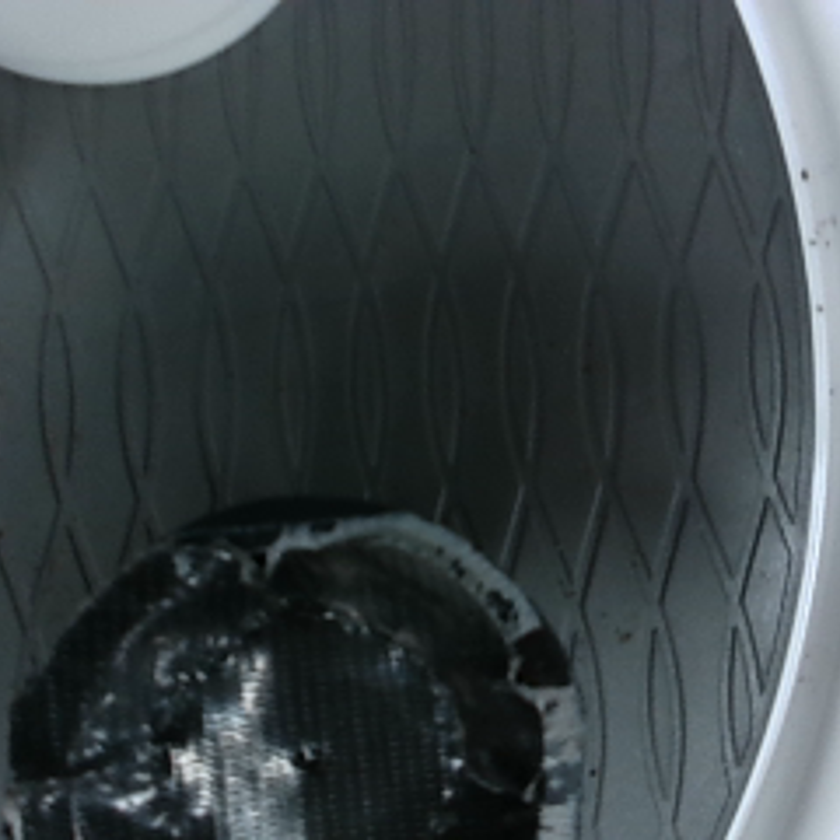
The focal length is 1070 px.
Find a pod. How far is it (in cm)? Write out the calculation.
Pixel: (285, 701)
Opposite edges: (43, 668), (568, 668)
Apparent size = 568 - 43 = 525 px
Actual size ≈ 4.8 cm
Depth = focal length · actual size / apparent size = 1070 · 4.8 / 525 = 9.8 cm
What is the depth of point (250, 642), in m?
0.101
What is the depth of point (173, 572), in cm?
9.7
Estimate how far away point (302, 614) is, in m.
0.101
